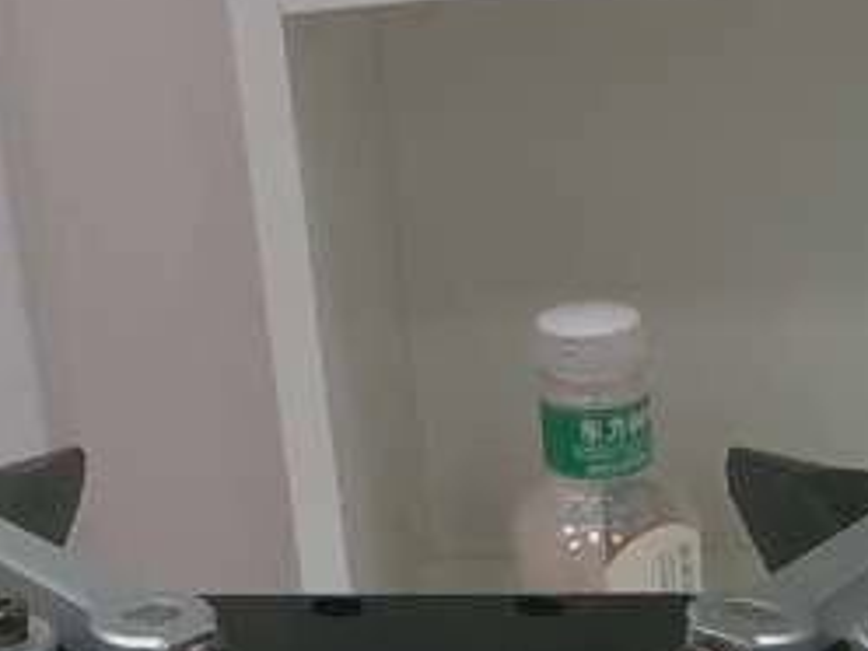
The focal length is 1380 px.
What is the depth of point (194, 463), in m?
0.79
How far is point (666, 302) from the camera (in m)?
0.71
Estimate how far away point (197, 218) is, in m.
0.75
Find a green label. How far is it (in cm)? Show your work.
Position in the image: (600, 439)
Opposite edges: (545, 442), (650, 438)
Apparent size = sqrt((650 - 545)**2 + (442 - 438)**2) = 105 px
Physical size ~ 3.8 cm
Distance = focal length * physical size / apparent size = 1380 * 3.8 / 105 = 49.9 cm
